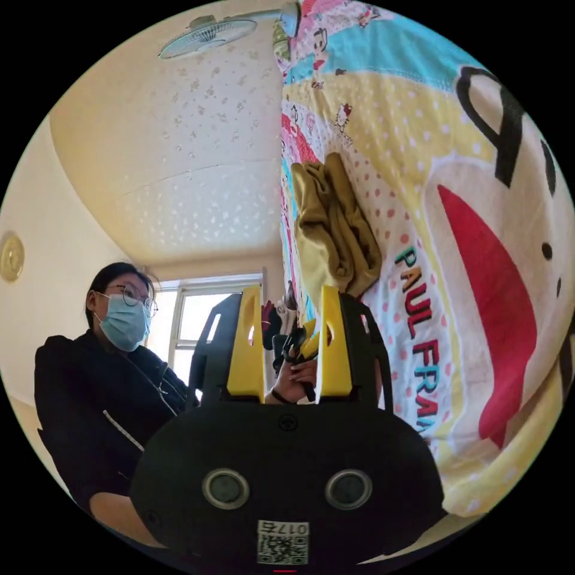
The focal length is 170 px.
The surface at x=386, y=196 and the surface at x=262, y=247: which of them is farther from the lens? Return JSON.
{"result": "surface at x=262, y=247"}

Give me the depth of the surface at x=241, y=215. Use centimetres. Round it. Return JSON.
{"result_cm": 163}

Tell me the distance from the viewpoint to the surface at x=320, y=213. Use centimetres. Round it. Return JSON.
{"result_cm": 20}

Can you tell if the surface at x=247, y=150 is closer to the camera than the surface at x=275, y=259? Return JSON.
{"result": true}

